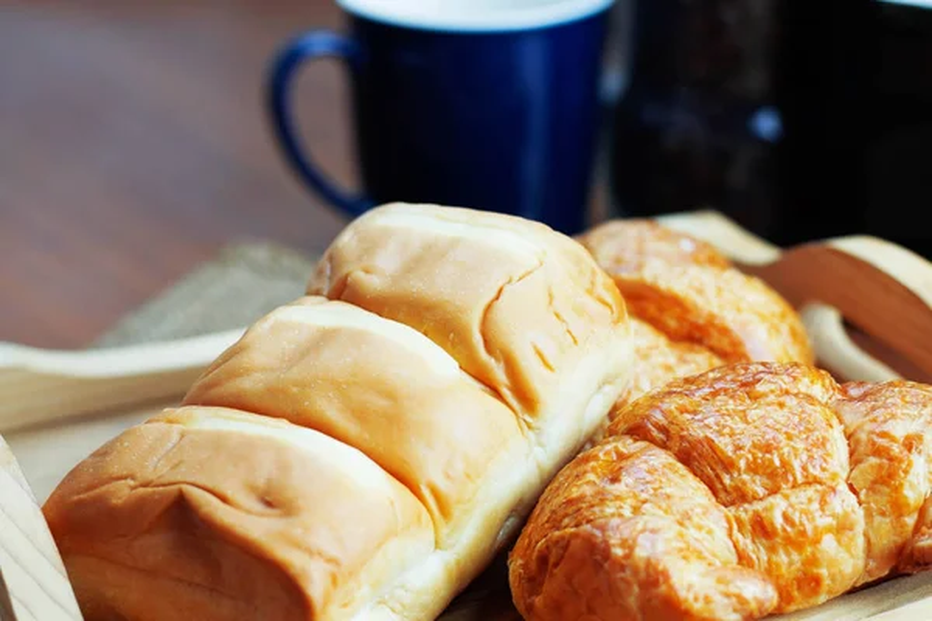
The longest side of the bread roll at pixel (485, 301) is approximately 0.079 metres.
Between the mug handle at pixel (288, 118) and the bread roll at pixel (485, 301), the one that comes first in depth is the bread roll.
